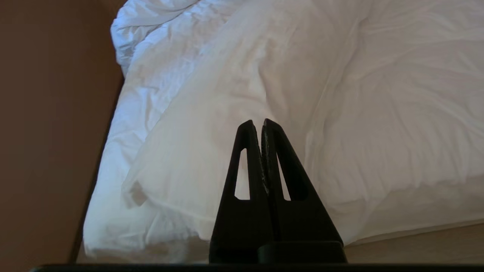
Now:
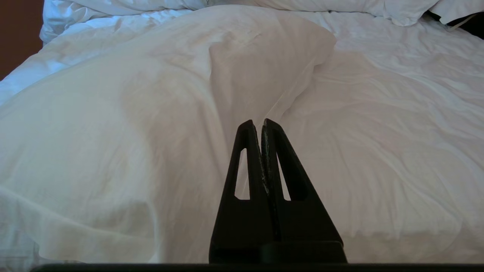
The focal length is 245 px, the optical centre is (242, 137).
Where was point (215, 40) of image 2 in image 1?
[260, 55]
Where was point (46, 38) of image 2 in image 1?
[122, 62]
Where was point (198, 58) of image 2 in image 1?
[252, 81]
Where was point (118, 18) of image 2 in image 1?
[168, 25]
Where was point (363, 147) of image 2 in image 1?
[421, 101]
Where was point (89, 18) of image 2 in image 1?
[146, 34]
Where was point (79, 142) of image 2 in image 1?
[198, 171]
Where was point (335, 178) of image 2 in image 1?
[393, 139]
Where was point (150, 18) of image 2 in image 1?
[192, 14]
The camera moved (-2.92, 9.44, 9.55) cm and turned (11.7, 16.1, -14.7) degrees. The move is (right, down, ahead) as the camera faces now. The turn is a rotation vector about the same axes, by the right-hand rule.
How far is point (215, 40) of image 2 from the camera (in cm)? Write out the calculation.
Same point in image 1: (260, 55)
Lens distortion: small
Corrected for the turn = (260, 55) rotated by (-11.7, -16.1, 14.7) degrees = (205, 105)
Shift in y = 105 − 40 = 65 px
Pixels from centre = 105 − 137 = -32 px
Depth = (focal length × move down − pixels from centre × move ahead) ÷ shift = (245 × 9.44 − (-32) × 9.55) ÷ 65 = (2312.8 − (-305.6)) ÷ 65 = 2618.4 ÷ 65 = 40.3 cm
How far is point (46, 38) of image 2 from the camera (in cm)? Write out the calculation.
Same point in image 1: (122, 62)
Lens distortion: small
Corrected for the turn = (122, 62) rotated by (-11.7, -16.1, 14.7) degrees = (54, 65)
Shift in y = 65 − 38 = 27 px
Pixels from centre = 65 − 137 = -72 px
Depth = (focal length × move down − pixels from centre × move ahead) ÷ shift = (245 × 9.44 − (-72) × 9.55) ÷ 27 = (2312.8 − (-687.6)) ÷ 27 = 3000.4 ÷ 27 = 111.1 cm
